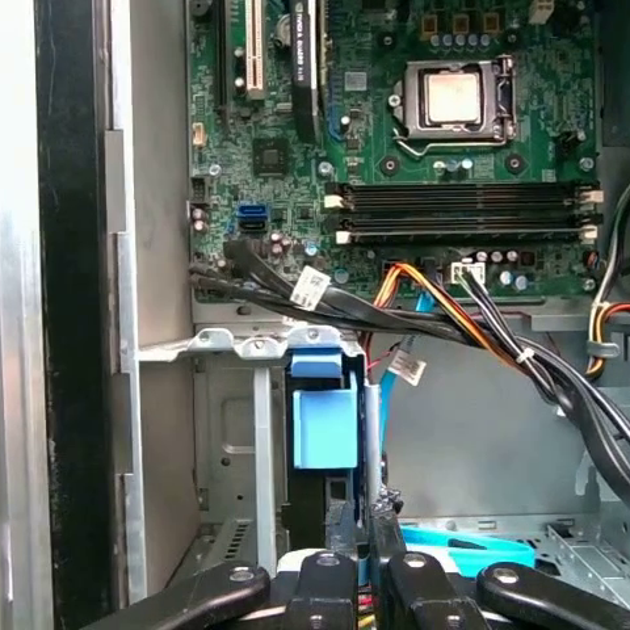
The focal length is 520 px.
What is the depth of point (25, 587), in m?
0.336
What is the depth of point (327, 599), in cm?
9.6
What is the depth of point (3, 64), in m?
0.326
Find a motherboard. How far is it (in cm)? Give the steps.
Position in the image: (369, 134)
Edges: (190, 150), (596, 150)
Span in the image = 596 - 190 = 406 px
Real span ≈ 24.4 cm
Depth = focal length · real span / span in the image = 520 · 24.4 / 406 = 31.3 cm
